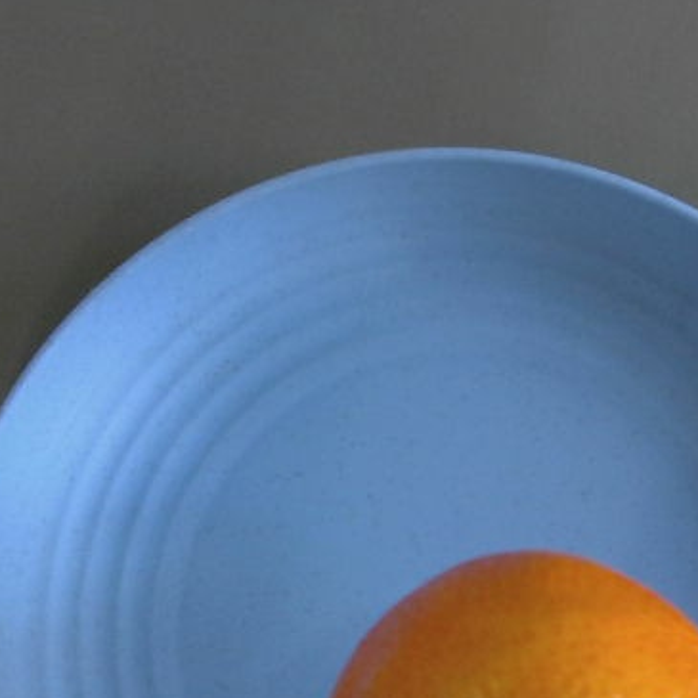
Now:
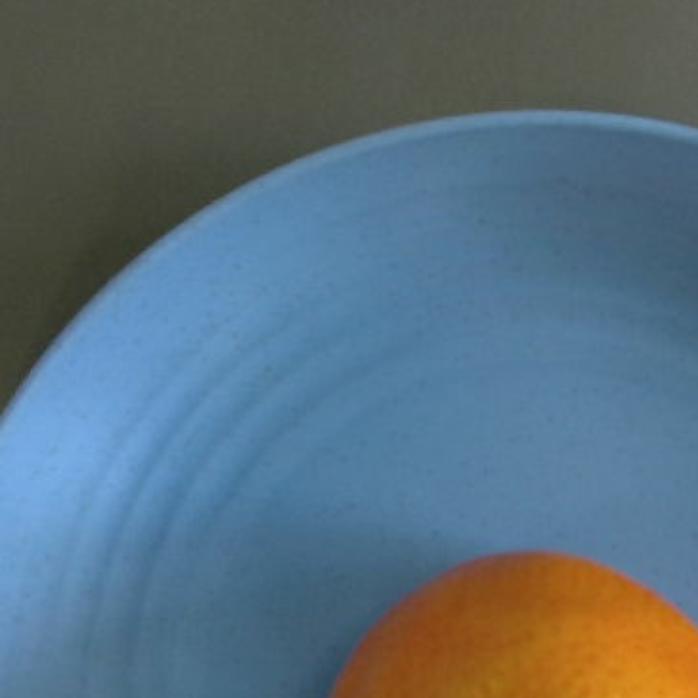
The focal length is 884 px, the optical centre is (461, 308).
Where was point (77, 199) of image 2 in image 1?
[63, 219]
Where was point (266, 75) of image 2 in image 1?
[223, 112]
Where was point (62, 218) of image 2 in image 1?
[50, 236]
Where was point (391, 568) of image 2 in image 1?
[333, 526]
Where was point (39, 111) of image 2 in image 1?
[28, 144]
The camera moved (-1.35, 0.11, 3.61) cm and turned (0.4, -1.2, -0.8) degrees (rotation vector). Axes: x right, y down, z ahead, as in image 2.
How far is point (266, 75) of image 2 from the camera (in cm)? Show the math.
Same point in image 1: (223, 112)
Lens distortion: small
With the camera's turn undone = (223, 112) rotated by (-0.4, 1.2, 0.8) degrees = (246, 116)
Shift in y = 116 − 75 = 41 px
Pixels from centre = 116 − 308 = -192 px
Depth = (focal length × move down − pixels from centre × move ahead) / shift = (884 × 0.11 − (-192) × 3.61) / 41 = (97.24 − (-693.12)) / 41 = 790.36 / 41 = 19.3 cm
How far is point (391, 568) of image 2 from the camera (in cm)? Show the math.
Same point in image 1: (333, 526)
Lens distortion: small
With the camera's turn undone = (333, 526) rotated by (-0.4, 1.2, 0.8) degrees = (349, 530)
Shift in x = 349 − 391 = -42 px
Pixels from centre = 349 − 461 = -112 px
Depth = (focal length × move right − pixels from centre × move ahead) / shift = (884 × (-1.35) − (-112) × 3.61) / (-42) = (-1193.4 − (-404.32)) / (-42) = -789.08 / (-42) = 18.8 cm
